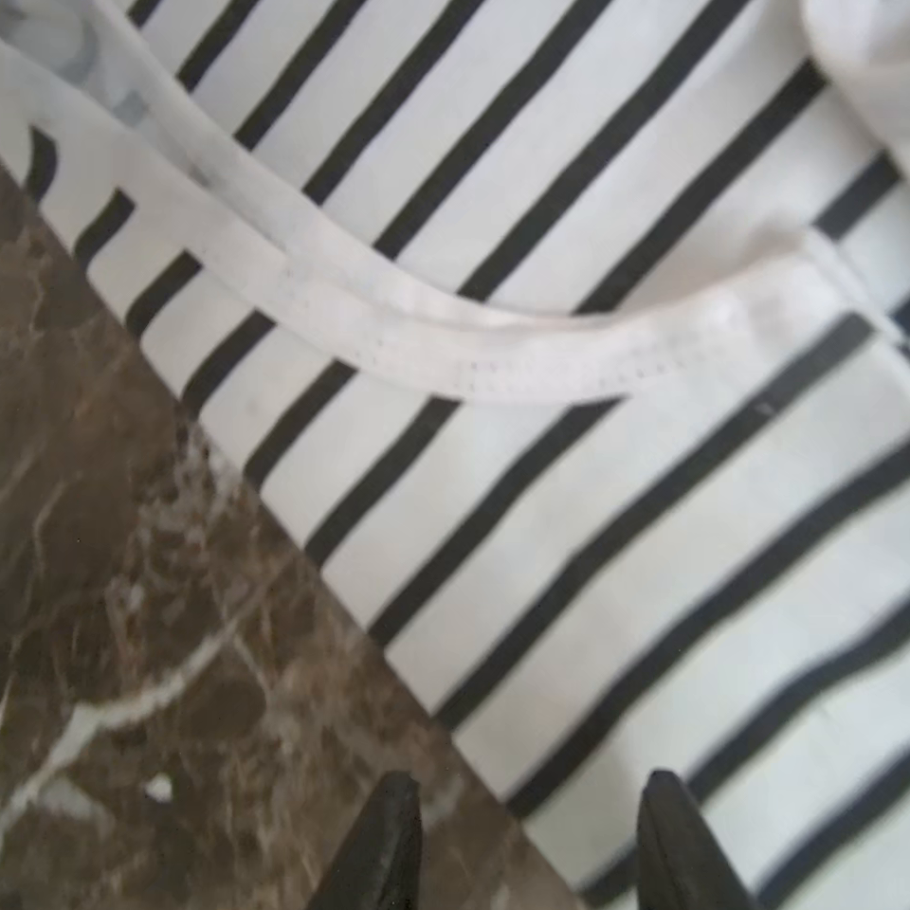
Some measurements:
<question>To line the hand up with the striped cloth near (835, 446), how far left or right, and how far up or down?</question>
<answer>Go 0.046 m to the right and 0.044 m up.</answer>
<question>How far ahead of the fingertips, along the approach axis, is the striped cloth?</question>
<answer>0.024 m or so.</answer>
